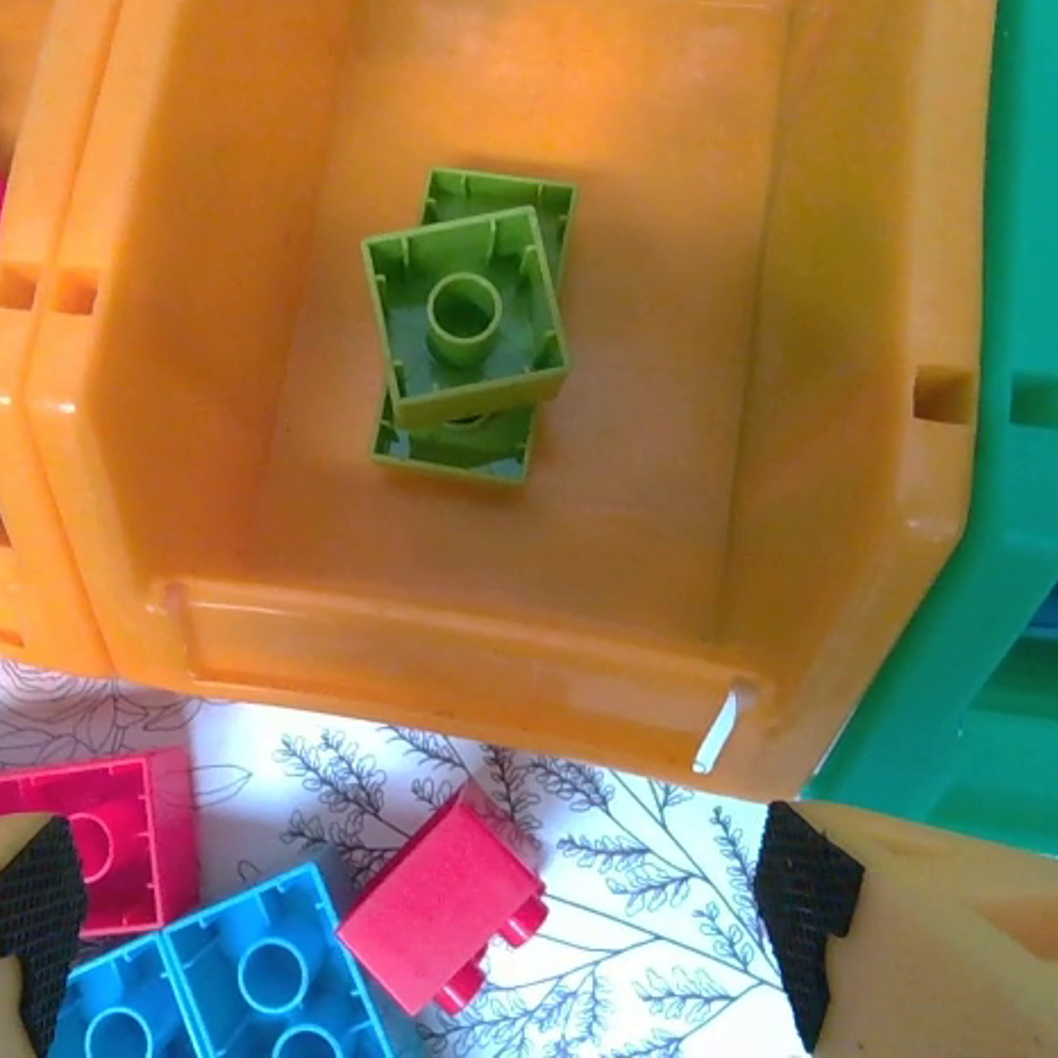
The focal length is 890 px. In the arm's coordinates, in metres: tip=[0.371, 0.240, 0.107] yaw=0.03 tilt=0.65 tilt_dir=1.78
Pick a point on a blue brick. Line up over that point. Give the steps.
Blue brick: at (221, 979)
Spot straight below the gripper: (475, 775)
Gap right in the image ≈ -0.048 m
Gap up in the image ≈ -0.036 m
Image right, in the arm's axes = (cos(yaw), sin(yaw)) = (cos(0.03), sin(0.03)) = (1.000, 0.030)
Image up, in the arm's axes = (-sin(yaw), cos(yaw)) = (-0.030, 1.000)
Move = gap right × image right + gap up × image up = -0.048 × (1.000, 0.030) + (-0.036) × (-0.030, 1.000) = (-0.047, -0.037) m
Goal = tip + move = (0.371, 0.240) + (-0.047, -0.037) = (0.324, 0.203) m
Distance to move = √((-0.047)² + (-0.037)²) = 0.060 m
Lined up already (within 0.02 m)? 0.060 ≥ 0.02, so no
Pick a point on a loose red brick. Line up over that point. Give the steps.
Loose red brick: at (448, 900)
Spot straight below the gripper: (475, 775)
Gap right in the image ≈ -0.004 m
Gap up in the image ≈ -0.018 m
Image right, in the arm's axes = (cos(yaw), sin(yaw)) = (cos(0.03), sin(0.03)) = (1.000, 0.030)
Image up, in the arm's axes = (-sin(yaw), cos(yaw)) = (-0.030, 1.000)
Move = gap right × image right + gap up × image up = -0.004 × (1.000, 0.030) + (-0.018) × (-0.030, 1.000) = (-0.003, -0.018) m
Goal = tip + move = (0.371, 0.240) + (-0.003, -0.018) = (0.368, 0.222) m
Distance to move = √((-0.003)² + (-0.018)²) = 0.018 m
Lined up already (within 0.02 m)? 0.018 < 0.02, so yes
